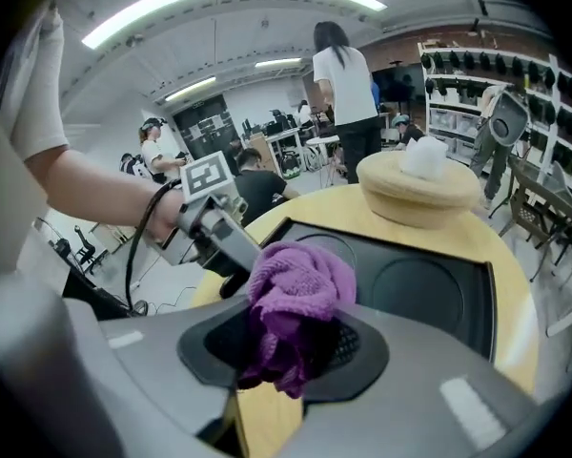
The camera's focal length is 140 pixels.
Tell me the distance from the camera to the surface at [255, 197]. That's 0.9 meters.
Compare the surface at [390, 122] with the surface at [342, 189]: which one is closer to the camera? That's the surface at [342, 189].
Say which is more distant from the camera: the surface at [305, 188] or the surface at [311, 172]. My answer is the surface at [311, 172].
Given 3 meters, is the surface at [295, 169] nearer the camera than that? Write 1 for yes and 0 for no. 1
